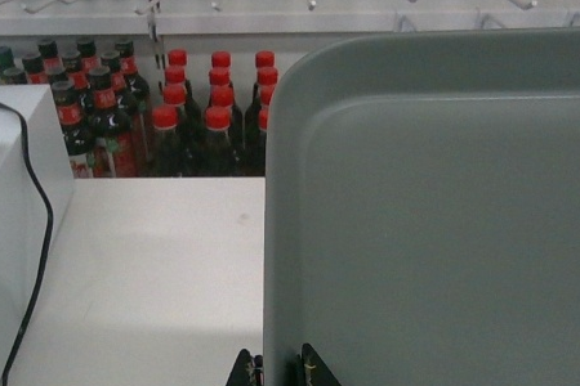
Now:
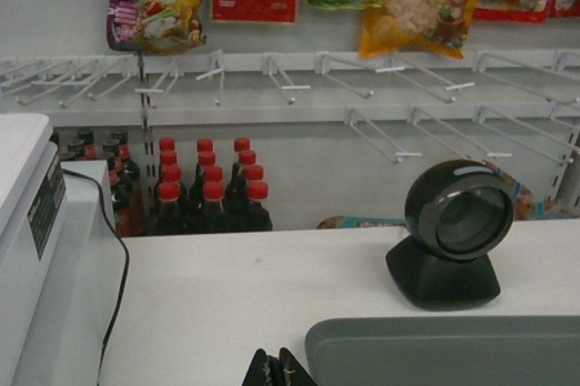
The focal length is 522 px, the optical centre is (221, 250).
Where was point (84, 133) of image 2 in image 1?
[83, 43]
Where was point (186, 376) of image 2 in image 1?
[116, 375]
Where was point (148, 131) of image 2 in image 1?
[159, 42]
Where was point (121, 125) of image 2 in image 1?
[125, 33]
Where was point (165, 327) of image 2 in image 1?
[108, 303]
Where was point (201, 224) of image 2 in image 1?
[205, 157]
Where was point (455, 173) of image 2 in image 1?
hidden
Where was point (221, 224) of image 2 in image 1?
[227, 158]
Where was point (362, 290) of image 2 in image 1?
hidden
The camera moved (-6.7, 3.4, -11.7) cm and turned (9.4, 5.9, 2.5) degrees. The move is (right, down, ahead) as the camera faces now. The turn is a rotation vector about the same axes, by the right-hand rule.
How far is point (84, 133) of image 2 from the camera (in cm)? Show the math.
Same point in image 1: (83, 43)
Lens distortion: small
Without the rotation = (83, 43) rotated by (-9.4, -5.9, -2.5) degrees = (25, 139)
Parallax in x = 25 - 84 = -59 px
Pixels from centre = 25 - 221 = -196 px
Depth = (focal length × move right - pixels from centre × move ahead) / parallax = (522 × (-6.7) - (-196) × (-11.7)) / (-59) = (-3497.4 - 2293.2) / (-59) = -5790.6 / (-59) = 98.1 cm
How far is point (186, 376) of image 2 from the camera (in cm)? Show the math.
Same point in image 1: (116, 375)
Lens distortion: small
Without the rotation = (116, 375) rotated by (-9.4, -5.9, -2.5) degrees = (59, 481)
Parallax in x = 59 - 186 = -127 px
Pixels from centre = 59 - 221 = -162 px
Depth = (focal length × move right - pixels from centre × move ahead) / parallax = (522 × (-6.7) - (-162) × (-11.7)) / (-127) = (-3497.4 - 1895.4) / (-127) = -5392.8 / (-127) = 42.5 cm
